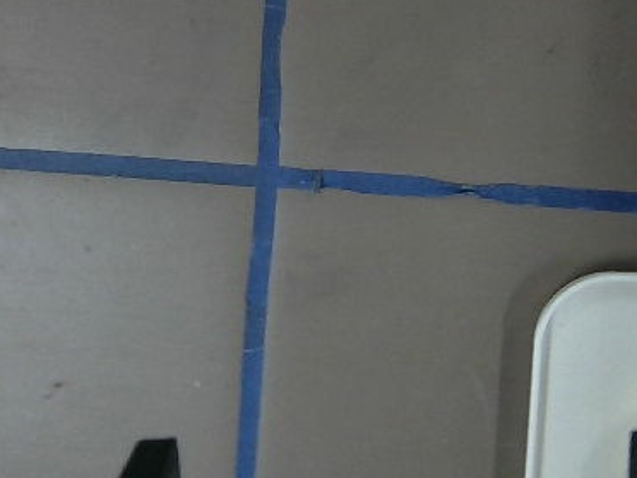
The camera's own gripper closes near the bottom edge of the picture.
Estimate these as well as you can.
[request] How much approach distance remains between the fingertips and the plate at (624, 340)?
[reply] 0.213 metres
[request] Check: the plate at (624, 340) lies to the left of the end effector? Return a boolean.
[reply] false
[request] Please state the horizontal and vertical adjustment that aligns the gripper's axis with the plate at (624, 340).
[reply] 0.121 metres right and 0.046 metres down
